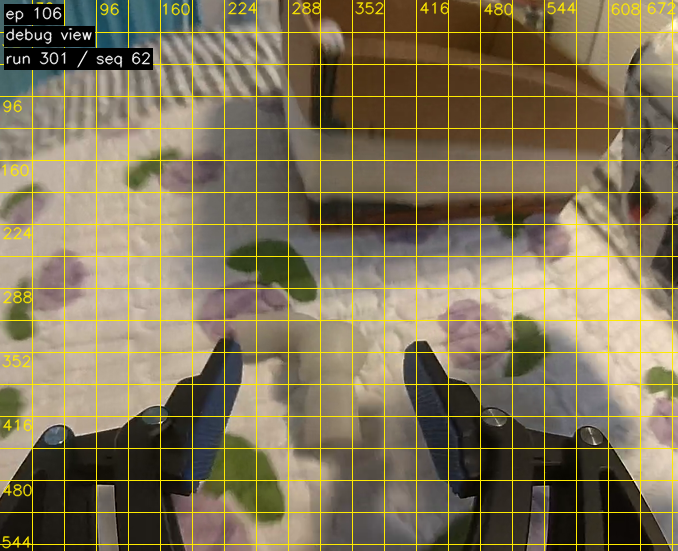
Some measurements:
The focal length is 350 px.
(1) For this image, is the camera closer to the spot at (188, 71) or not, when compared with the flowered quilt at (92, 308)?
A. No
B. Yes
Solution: A. No
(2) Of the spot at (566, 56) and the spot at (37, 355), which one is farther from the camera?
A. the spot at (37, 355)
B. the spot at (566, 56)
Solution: B. the spot at (566, 56)
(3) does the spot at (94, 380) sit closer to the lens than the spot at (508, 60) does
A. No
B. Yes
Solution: B. Yes
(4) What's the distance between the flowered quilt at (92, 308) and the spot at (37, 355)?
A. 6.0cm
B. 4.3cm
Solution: B. 4.3cm
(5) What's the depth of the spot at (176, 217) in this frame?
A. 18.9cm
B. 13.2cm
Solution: A. 18.9cm
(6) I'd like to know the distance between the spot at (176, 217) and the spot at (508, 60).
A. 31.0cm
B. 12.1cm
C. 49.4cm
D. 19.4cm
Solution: A. 31.0cm
